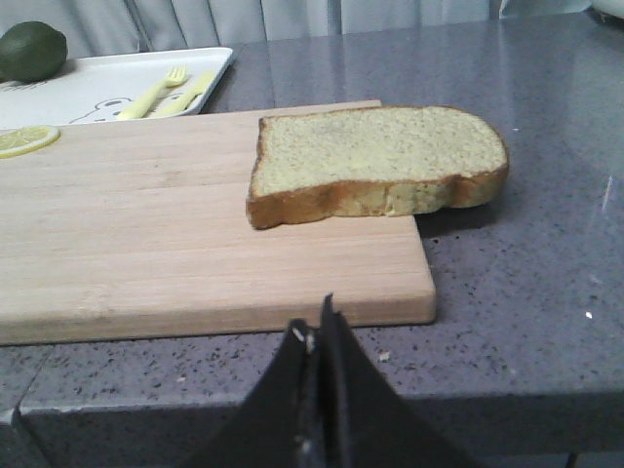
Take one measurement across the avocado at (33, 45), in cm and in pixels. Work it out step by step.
True span ≈ 7.0 cm
Opposite edges: (33, 21), (33, 81)
Span in the image = 81 - 21 = 60 px
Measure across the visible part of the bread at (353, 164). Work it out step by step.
True span ≈ 14.0 cm
Opposite edges: (253, 174), (505, 150)
Span in the image = √((505 - 253)² + (174 - 150)²) = 253 px
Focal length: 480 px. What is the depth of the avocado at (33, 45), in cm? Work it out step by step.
Depth = focal length · true span / span in the image = 480 · 7.0 / 60 = 56.0 cm
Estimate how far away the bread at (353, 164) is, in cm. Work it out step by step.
Depth = focal length · true span / span in the image = 480 · 14.0 / 253 = 26.6 cm
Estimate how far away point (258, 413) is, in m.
0.075
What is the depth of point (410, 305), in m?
0.197
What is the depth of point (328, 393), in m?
0.090
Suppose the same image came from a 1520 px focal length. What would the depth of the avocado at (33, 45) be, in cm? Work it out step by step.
Depth = focal length · true span / span in the image = 1520 · 7.0 / 60 = 177.3 cm
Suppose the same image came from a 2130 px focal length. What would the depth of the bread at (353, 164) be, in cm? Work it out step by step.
Depth = focal length · true span / span in the image = 2130 · 14.0 / 253 = 117.9 cm
